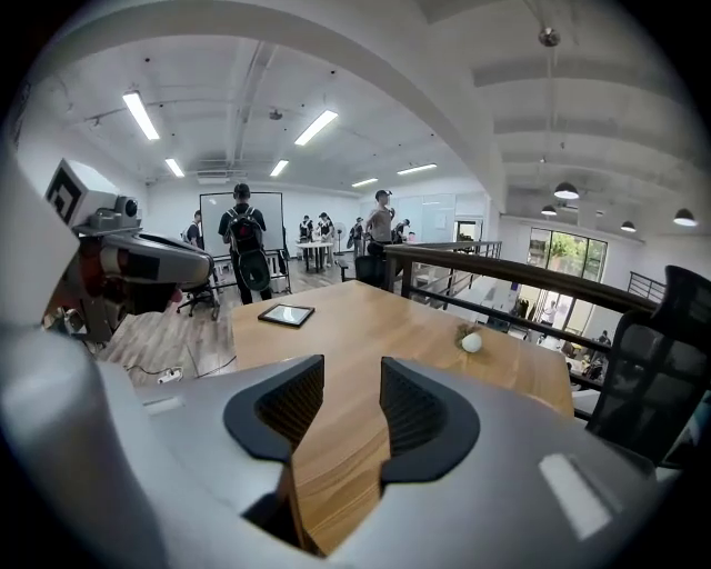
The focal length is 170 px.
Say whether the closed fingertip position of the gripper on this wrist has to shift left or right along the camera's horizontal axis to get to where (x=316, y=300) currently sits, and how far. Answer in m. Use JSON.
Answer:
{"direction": "left", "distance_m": 0.190}

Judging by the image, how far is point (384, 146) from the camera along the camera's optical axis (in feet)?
14.058

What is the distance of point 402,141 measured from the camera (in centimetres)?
396.3

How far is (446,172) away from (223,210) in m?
6.061

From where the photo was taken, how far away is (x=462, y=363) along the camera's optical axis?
415 millimetres

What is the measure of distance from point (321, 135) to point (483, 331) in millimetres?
5218

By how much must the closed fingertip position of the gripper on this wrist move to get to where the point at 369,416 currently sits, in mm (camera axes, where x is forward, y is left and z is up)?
(185, -40, -231)

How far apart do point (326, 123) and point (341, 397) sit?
3293 mm

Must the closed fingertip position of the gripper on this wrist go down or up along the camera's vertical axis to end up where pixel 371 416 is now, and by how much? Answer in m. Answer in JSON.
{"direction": "down", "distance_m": 0.232}

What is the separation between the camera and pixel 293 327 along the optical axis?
24.52 inches

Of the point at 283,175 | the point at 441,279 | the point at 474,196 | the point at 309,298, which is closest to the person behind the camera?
the point at 309,298

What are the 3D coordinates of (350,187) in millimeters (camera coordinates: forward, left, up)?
(6457, 123, 3808)

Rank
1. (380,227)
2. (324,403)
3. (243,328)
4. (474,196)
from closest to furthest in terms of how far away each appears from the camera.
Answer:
(324,403) < (243,328) < (380,227) < (474,196)

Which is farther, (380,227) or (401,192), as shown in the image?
(401,192)

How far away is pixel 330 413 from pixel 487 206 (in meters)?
5.830

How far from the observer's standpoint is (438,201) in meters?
4.991

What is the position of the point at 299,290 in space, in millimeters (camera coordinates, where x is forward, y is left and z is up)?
(3182, 1053, -223)

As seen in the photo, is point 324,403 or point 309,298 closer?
point 324,403

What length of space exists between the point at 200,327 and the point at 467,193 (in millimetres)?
7059

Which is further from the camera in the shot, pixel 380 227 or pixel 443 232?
pixel 443 232

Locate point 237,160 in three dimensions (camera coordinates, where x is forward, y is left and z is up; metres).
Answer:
(3.731, 3.409, 3.481)

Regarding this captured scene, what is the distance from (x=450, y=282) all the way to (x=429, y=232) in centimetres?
404.0

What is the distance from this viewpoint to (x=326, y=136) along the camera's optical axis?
3661 millimetres

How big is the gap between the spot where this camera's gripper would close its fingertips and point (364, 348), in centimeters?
43.9

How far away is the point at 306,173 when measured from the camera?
213.41 inches

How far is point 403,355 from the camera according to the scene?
0.474 metres

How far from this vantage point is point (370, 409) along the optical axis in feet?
1.006
